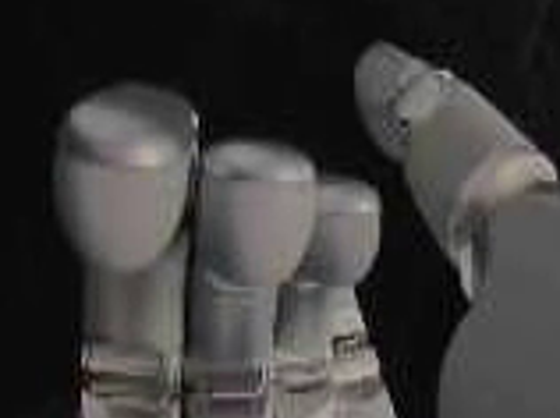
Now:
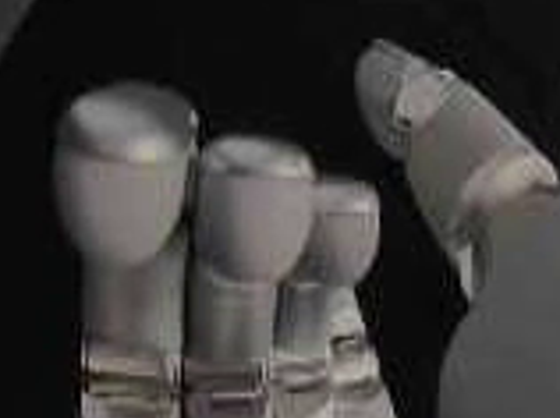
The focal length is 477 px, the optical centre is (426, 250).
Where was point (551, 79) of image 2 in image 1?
[511, 50]
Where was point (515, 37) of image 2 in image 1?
[475, 5]
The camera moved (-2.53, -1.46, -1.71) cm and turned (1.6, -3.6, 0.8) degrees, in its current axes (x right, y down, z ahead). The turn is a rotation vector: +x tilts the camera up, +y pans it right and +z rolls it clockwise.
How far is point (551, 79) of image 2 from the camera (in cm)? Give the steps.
In image 1: (511, 50)
Lens distortion: too large to triangulate
Depth ≈ 73.6 cm
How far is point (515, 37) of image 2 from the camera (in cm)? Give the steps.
In image 1: (475, 5)
Lens distortion: too large to triangulate
Depth ≈ 71.4 cm
